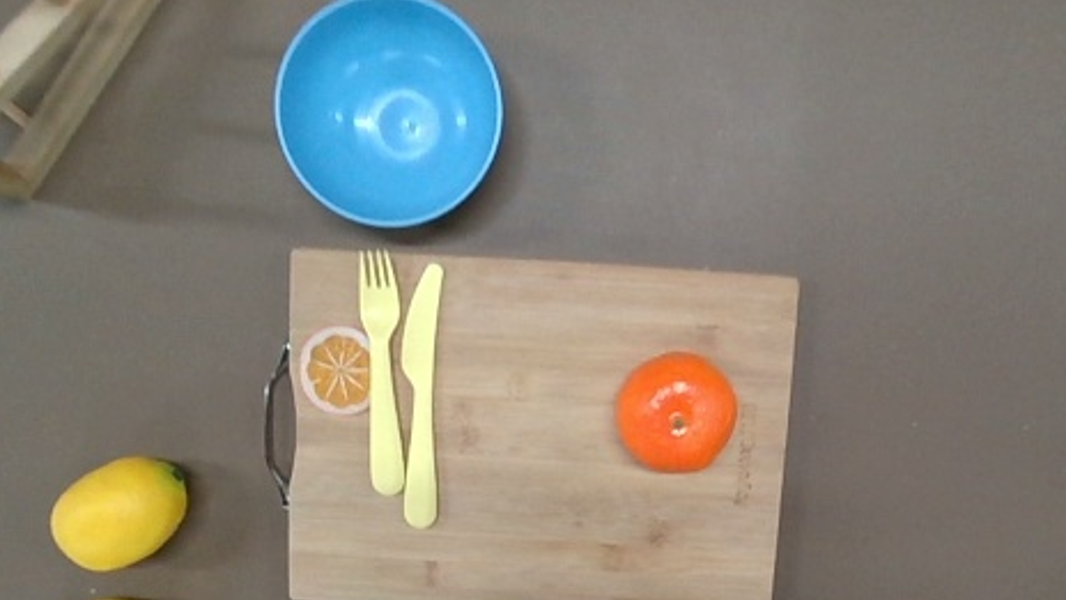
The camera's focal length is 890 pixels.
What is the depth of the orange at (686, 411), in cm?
53.4
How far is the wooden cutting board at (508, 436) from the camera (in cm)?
59.0
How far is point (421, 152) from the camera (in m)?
0.57
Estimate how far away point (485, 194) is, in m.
0.58
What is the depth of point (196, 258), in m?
0.59
